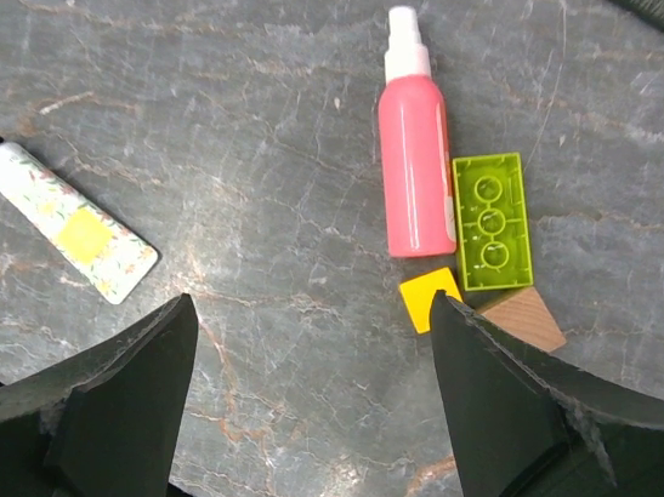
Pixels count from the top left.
Q1. The point at (346, 373) or the point at (119, 474), which one's closer?
A1. point at (119, 474)

Q2. depth of the point at (614, 46)
Use cm. Just the number.
A2. 27.4

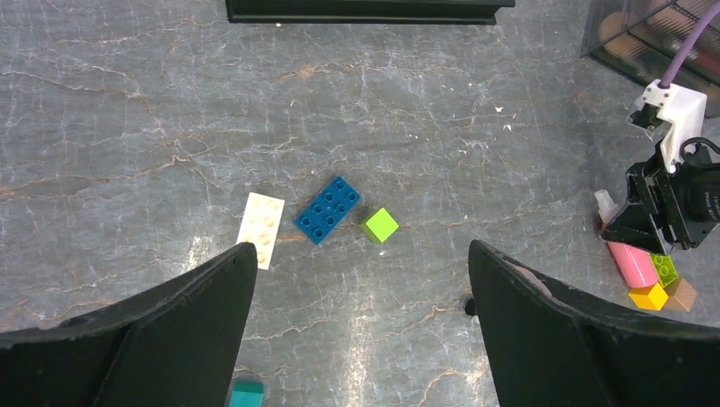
Q3. The point at (451, 170) or the point at (42, 225), which one's closer?
A3. point at (42, 225)

Q4. depth of the point at (325, 220)
Use cm. Just the number.
A4. 34.8

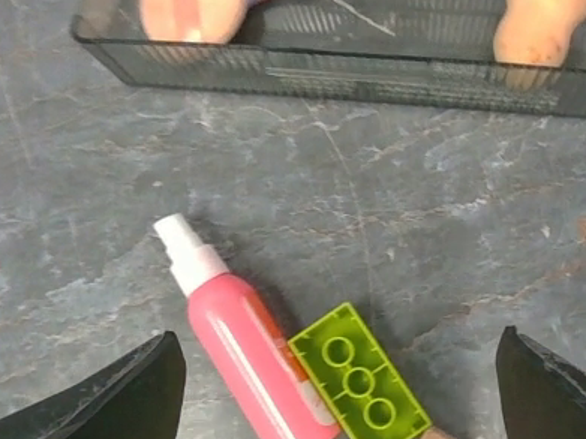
Q5. The point at (562, 388) or the point at (176, 273), which one's closer?
A5. point at (562, 388)

Q6. depth of the point at (393, 255)
Use cm. Just the number.
A6. 30.3

